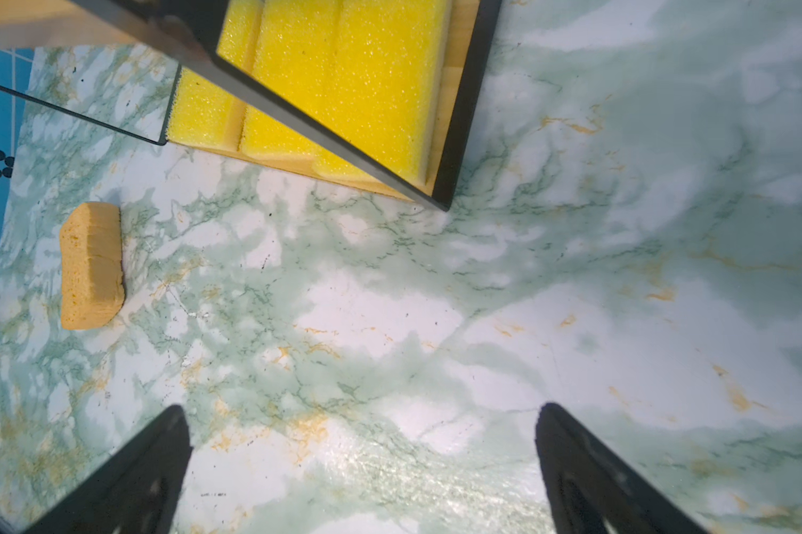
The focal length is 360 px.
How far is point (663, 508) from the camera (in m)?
0.061
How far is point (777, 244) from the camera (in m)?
0.141
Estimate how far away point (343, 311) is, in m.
0.232
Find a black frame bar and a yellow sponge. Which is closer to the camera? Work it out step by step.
Black frame bar: at (178, 23), depth ≈ 6.0 cm
Yellow sponge: at (394, 21), depth ≈ 20.8 cm
Depths: 6.0 < 20.8
Closer to the camera: black frame bar
